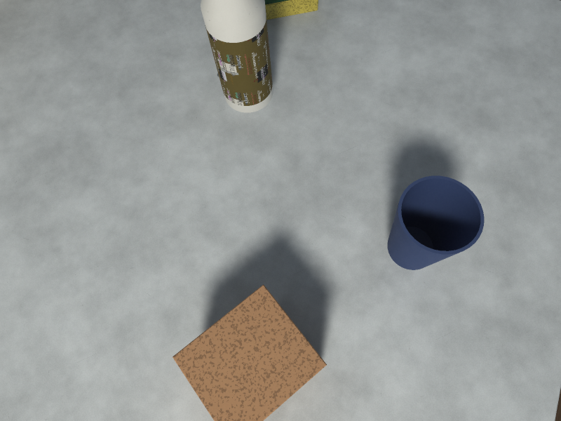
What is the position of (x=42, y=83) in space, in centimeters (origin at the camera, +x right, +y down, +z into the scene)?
(-33.7, -18.0, 58.5)

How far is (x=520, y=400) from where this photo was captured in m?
0.41

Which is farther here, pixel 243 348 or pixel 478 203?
pixel 478 203

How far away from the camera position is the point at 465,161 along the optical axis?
0.51 meters

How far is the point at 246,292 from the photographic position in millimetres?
464

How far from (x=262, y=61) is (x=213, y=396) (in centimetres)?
35.6

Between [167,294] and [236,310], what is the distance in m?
0.14

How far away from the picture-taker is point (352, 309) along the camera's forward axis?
1.484ft

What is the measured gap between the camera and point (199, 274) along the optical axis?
0.47 metres

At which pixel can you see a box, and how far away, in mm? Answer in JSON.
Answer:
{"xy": [249, 361], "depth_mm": 346}

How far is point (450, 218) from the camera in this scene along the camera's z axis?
424mm

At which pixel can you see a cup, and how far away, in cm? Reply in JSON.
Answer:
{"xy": [434, 222], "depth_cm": 45.2}

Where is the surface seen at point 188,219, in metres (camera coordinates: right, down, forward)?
(-0.111, 0.011, 0.499)

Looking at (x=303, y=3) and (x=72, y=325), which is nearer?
(x=72, y=325)

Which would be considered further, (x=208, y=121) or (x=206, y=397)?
(x=208, y=121)

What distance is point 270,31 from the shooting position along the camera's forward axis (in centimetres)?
60.1

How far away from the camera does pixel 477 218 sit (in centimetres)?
37.8

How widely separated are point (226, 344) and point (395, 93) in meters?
0.39

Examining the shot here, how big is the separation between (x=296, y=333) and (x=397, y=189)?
0.778 ft
